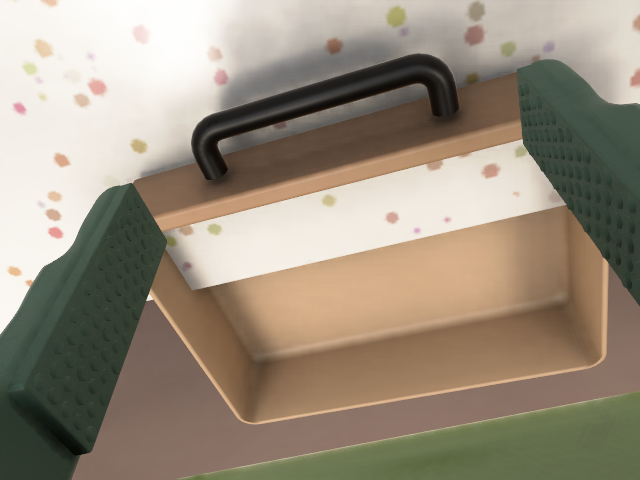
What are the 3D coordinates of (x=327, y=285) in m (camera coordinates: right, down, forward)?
(0.004, 0.026, 0.302)

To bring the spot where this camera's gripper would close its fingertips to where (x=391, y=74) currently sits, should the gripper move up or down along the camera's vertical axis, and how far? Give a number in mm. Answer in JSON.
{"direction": "up", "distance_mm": 35}

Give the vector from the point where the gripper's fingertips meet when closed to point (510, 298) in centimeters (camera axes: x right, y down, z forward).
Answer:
(10.9, 5.4, 16.1)

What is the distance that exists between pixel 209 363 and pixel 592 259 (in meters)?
0.19

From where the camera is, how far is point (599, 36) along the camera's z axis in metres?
0.20

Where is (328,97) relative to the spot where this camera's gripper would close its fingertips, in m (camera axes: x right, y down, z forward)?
(0.002, -0.029, 0.039)

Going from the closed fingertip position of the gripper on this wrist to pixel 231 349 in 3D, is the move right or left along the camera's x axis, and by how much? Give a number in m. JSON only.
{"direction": "left", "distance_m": 0.053}

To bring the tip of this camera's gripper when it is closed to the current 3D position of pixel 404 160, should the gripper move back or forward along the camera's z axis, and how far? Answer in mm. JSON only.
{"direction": "forward", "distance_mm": 38}

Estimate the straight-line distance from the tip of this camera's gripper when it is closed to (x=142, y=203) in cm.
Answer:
5.3

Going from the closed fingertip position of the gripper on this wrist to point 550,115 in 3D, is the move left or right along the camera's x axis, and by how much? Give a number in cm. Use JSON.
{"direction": "right", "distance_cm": 4.7}

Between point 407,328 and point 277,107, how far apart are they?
181mm

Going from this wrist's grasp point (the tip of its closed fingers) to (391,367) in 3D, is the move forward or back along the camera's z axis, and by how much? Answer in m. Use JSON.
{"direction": "forward", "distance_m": 0.161}

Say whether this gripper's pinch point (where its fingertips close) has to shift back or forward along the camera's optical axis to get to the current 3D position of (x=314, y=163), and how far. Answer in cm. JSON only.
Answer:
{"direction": "forward", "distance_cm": 4.9}

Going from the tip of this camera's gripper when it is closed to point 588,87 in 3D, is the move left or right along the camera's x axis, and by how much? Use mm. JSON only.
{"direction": "right", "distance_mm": 56}

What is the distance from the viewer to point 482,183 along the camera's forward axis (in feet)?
0.78

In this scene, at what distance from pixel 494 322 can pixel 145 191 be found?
20.6 centimetres

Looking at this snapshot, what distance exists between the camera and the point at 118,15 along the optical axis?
195 mm

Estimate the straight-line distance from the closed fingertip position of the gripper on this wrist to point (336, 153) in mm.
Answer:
51

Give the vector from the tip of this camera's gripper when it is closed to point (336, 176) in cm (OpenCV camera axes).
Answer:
(0.5, -0.2, 4.3)

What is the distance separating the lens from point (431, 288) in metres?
0.30
